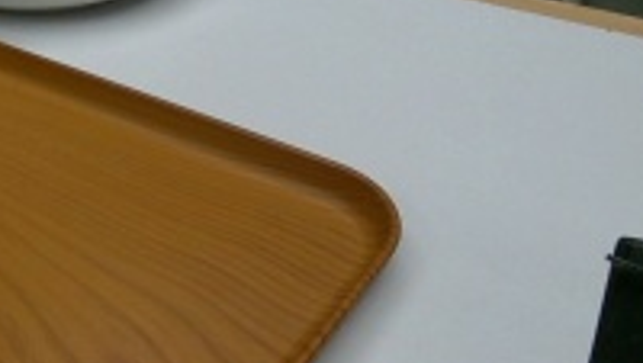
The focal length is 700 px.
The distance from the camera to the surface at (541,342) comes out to 23.0cm.
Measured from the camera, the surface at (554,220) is 28.4cm away.
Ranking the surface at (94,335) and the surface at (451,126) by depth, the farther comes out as the surface at (451,126).
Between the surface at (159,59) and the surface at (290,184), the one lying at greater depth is the surface at (159,59).
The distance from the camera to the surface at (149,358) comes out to 19.5cm.
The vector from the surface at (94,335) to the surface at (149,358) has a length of 1.9cm.
